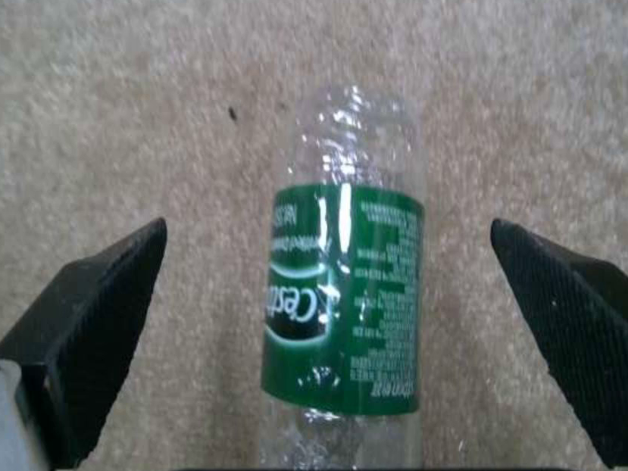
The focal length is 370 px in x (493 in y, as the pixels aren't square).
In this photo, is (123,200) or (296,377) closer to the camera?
(296,377)

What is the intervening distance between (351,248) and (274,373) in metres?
0.04

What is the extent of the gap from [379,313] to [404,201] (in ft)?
0.10

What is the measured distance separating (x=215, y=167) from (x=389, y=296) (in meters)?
0.10

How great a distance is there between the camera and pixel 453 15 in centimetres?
21.0

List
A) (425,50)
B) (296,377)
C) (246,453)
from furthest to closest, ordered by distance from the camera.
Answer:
(425,50) > (246,453) > (296,377)

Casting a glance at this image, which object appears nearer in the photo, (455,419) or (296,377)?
(296,377)

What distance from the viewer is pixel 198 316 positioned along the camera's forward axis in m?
0.17

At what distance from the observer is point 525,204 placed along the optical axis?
0.640 ft

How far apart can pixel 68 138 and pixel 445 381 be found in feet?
0.68

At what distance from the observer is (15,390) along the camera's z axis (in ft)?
0.20

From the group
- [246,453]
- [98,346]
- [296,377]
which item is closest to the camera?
[98,346]

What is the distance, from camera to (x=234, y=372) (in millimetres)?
171

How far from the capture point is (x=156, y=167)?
0.592ft

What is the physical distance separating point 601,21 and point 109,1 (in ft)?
0.92

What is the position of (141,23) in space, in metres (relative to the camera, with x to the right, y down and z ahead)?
(-0.095, -0.087, 0.194)

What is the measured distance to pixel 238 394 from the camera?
0.17 meters

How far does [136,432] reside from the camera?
0.17 m

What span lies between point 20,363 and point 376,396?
9.3 cm

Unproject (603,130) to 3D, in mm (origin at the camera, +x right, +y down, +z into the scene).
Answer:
(158, -43, 208)

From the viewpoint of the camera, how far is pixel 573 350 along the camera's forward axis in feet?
0.29

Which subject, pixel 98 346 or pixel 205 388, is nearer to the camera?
pixel 98 346

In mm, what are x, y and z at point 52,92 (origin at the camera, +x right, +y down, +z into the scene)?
(-138, -56, 185)
